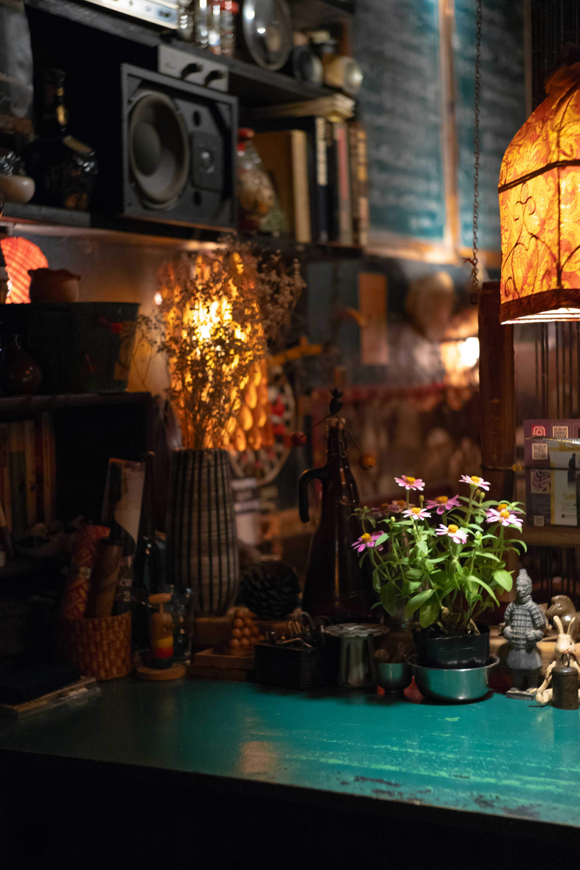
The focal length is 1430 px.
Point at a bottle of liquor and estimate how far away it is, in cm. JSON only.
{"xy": [336, 536], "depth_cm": 200.5}
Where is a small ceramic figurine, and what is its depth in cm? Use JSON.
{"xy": [524, 635], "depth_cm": 183.3}
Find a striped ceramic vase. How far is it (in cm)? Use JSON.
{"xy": [203, 528], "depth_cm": 210.7}
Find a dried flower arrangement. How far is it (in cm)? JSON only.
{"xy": [217, 331], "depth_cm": 212.2}
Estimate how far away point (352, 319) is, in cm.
301.9
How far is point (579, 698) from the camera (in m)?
1.806
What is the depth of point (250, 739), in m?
1.744
